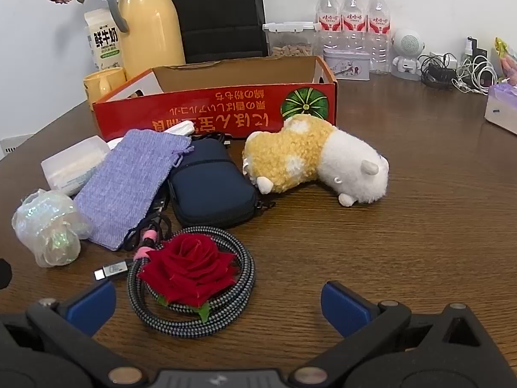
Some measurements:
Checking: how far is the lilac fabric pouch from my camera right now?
0.314 m

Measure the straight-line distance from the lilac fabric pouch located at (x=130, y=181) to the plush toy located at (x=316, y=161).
0.185 m

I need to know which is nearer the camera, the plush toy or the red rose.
the red rose

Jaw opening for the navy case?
0.072 m

